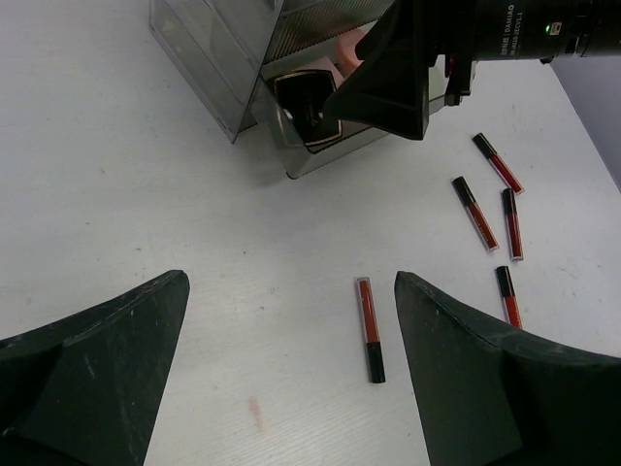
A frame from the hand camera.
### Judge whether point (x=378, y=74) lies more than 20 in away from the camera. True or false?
False.

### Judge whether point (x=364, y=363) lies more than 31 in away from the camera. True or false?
False.

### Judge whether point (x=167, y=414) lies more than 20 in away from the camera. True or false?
False.

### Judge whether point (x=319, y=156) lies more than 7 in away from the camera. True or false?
True.

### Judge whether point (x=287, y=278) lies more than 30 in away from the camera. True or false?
False.

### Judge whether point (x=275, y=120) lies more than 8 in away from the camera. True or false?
True.

